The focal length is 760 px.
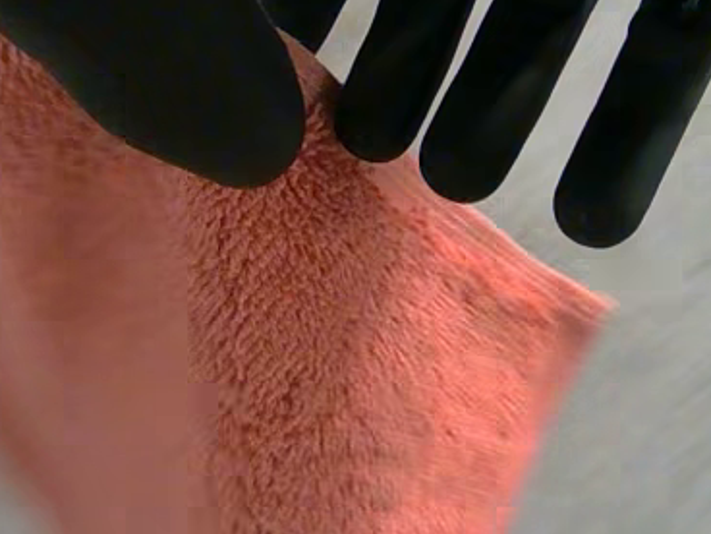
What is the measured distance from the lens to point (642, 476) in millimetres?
551

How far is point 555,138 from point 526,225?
3.04 inches

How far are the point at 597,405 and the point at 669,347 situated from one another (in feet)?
0.23

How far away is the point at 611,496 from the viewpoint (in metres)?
0.55

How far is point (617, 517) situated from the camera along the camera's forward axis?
54.7cm

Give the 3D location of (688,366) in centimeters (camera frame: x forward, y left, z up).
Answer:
(56.3, -24.7, -7.3)

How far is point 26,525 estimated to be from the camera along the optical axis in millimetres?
580

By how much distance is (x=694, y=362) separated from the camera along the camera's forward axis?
1.849 feet

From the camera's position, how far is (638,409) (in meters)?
0.56

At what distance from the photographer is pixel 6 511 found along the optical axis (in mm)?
584

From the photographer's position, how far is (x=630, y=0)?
0.64 metres

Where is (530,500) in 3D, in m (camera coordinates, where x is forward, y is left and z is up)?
(0.554, -0.126, -0.167)

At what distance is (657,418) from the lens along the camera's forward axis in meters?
0.56

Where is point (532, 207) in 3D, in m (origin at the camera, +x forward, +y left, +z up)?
(0.596, -0.139, 0.047)
